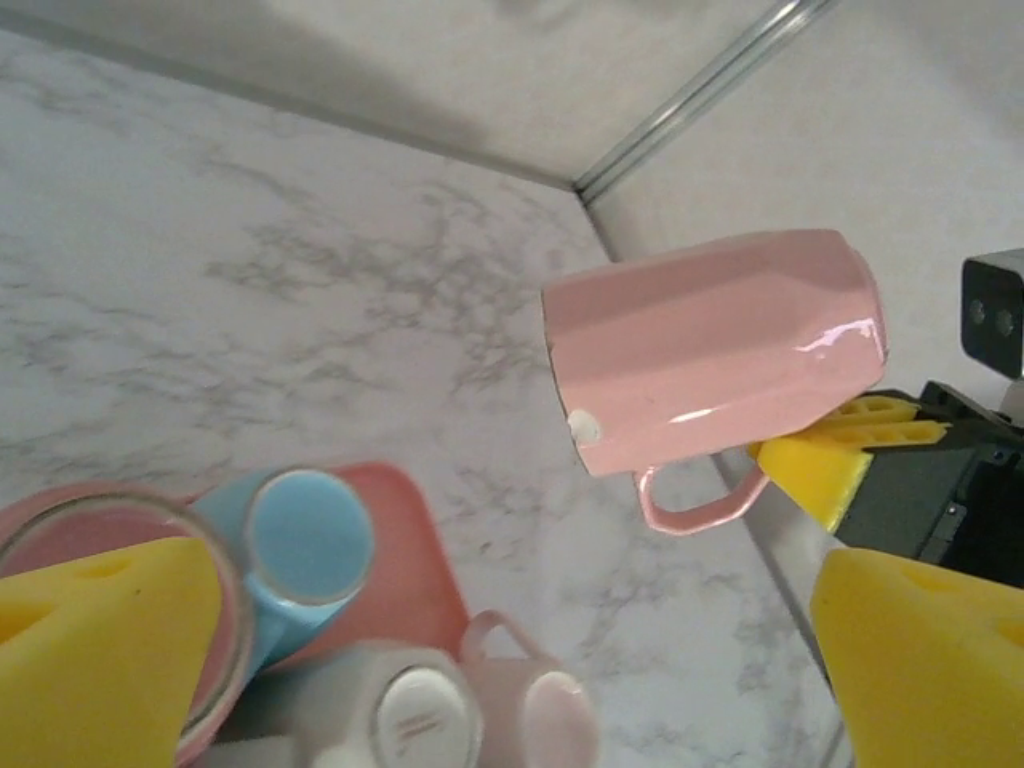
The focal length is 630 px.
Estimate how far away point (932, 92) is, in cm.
66.7
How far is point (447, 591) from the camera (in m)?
0.398
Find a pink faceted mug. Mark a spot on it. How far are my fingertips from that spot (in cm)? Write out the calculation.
Where the fingertips would meet: pixel (516, 576), depth: about 9.5 cm
Pink faceted mug: pixel (720, 344), depth: about 21.0 cm
Forward = object depth - fingertip depth = 21.0 - 9.5 = 11.5 cm
Right of the fingertips: about 7.0 cm
Down from the fingertips: about -4.2 cm
Total distance = sqrt(forward^2 + right^2 + down^2) = sqrt(11.5^2 + 7.0^2 + (-4.2)^2) = 14.1 cm
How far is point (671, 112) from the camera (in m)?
0.832
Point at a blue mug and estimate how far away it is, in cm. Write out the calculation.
Position in the image: (293, 527)
Edge pixels: (267, 471), (319, 629)
Size in the image = sqrt((319 - 267)^2 + (629 - 471)^2) = 166 px
Physical size: about 6.3 cm
Distance from the camera = focal length * physical size / size in the image = 630 * 6.3 / 166 = 23.9 cm
